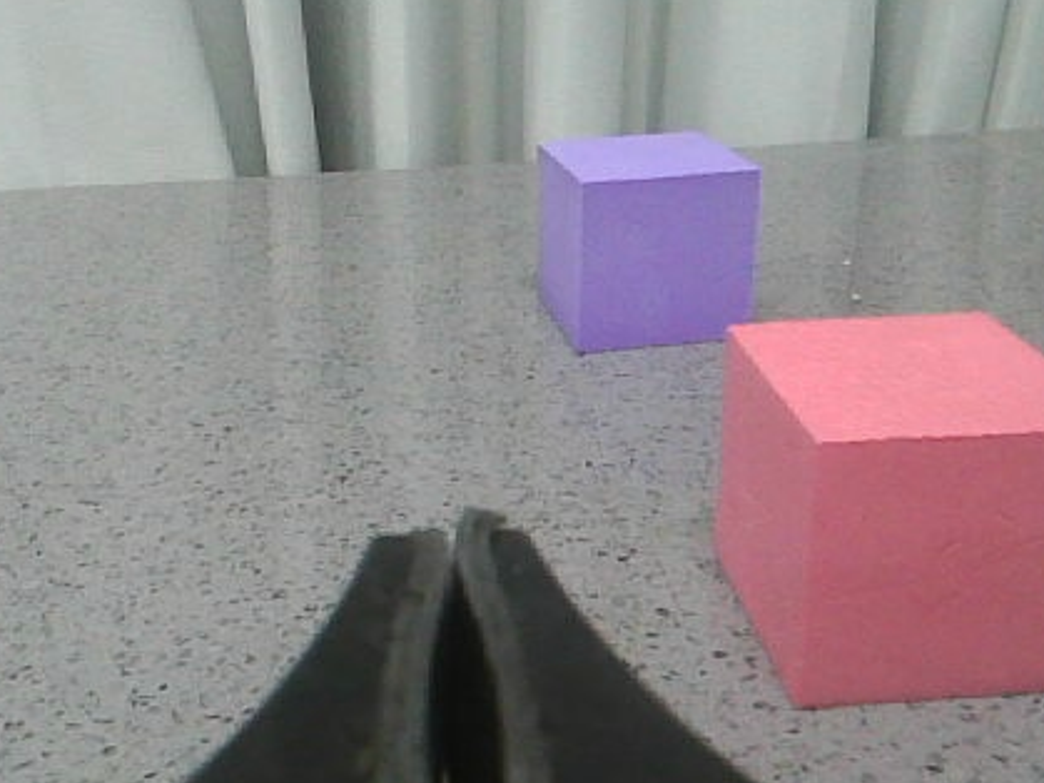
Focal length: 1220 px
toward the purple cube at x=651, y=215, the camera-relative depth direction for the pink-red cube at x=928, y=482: farther
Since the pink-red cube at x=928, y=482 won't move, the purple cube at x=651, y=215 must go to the right in the image to meet it.
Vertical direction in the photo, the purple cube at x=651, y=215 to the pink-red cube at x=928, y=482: down.
